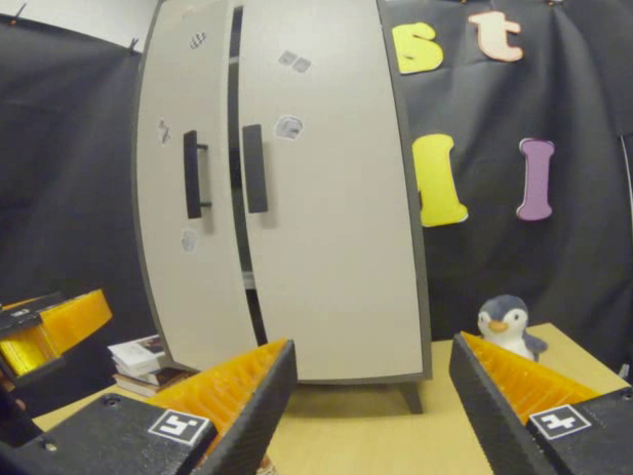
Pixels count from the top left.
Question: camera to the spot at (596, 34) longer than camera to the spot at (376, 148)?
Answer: yes

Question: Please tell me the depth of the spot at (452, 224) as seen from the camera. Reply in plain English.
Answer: Roughly 0.945 meters.

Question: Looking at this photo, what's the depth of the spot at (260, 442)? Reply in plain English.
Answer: Around 0.093 meters.

